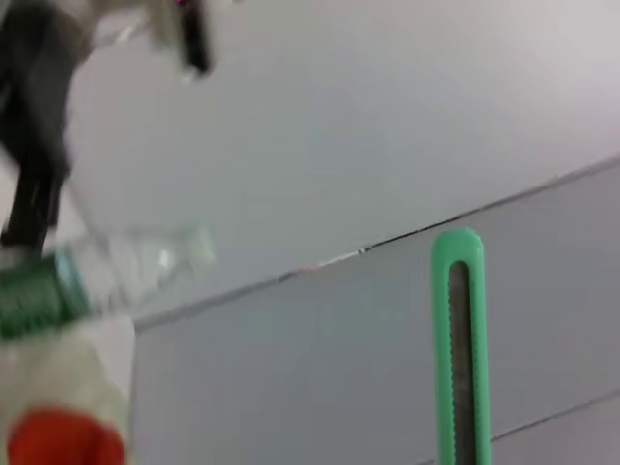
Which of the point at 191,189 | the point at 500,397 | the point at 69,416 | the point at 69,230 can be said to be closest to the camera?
the point at 69,416

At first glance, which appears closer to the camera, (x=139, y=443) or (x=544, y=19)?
(x=139, y=443)

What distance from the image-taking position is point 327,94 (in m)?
0.833

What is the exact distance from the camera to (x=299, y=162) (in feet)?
2.814

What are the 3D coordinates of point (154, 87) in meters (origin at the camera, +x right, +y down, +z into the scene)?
(-0.214, -0.194, 0.781)

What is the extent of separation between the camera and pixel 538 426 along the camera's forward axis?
1.875 ft

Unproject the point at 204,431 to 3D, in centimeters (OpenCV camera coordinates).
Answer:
(-12.7, 22.5, 67.1)

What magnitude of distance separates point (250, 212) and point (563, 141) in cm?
50.0

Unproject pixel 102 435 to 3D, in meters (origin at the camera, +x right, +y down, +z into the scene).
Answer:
(-0.146, 0.138, 0.405)

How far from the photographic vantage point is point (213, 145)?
0.824 m

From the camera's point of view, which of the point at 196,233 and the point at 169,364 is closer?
the point at 196,233

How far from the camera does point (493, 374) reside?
0.644 metres

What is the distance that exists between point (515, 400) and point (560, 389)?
0.150 ft

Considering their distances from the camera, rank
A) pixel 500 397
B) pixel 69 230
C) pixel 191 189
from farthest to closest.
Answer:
1. pixel 191 189
2. pixel 69 230
3. pixel 500 397

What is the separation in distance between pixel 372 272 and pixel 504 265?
186mm

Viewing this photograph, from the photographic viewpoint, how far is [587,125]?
92.3 centimetres

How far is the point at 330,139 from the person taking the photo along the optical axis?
0.856 meters

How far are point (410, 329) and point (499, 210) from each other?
0.975ft

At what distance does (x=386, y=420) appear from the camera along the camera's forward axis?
62.3 cm

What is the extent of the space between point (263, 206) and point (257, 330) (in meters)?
0.183

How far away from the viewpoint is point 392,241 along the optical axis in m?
0.931

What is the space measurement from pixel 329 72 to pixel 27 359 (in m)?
0.568

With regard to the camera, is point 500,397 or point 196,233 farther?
point 500,397
